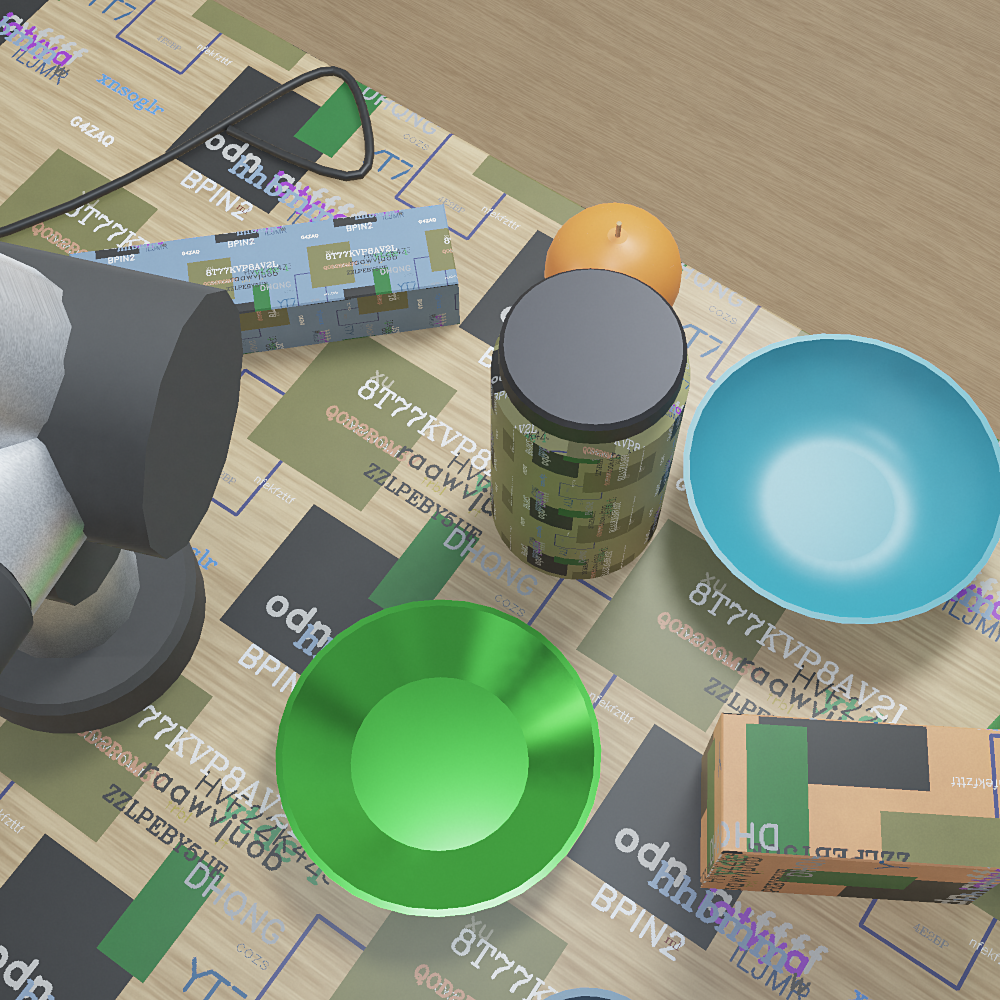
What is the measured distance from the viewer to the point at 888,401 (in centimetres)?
77.3

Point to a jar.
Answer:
[585,420]

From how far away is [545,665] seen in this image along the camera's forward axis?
71.1 cm

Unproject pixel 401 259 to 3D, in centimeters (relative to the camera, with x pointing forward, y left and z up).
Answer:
(78.0, 4.9, 12.0)

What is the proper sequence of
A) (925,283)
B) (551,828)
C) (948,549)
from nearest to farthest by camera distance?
1. (551,828)
2. (948,549)
3. (925,283)

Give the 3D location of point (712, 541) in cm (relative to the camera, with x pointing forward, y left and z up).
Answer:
(71.7, -9.8, -1.9)

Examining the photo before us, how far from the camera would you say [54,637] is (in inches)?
26.37

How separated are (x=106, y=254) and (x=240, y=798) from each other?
0.921ft

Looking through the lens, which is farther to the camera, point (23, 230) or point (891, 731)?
point (23, 230)

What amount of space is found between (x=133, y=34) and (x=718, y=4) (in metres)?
1.035

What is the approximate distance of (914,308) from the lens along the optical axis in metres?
1.599

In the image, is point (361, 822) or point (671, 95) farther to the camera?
point (671, 95)

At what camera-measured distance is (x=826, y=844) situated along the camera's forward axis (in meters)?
0.624

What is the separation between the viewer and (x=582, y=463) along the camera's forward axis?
0.631 m

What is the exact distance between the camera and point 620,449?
2.058ft

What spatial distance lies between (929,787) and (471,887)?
7.75 inches

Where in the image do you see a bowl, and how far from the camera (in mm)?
(844, 478), 768 mm

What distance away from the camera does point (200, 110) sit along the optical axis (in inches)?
34.20

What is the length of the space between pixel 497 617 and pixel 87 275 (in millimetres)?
285
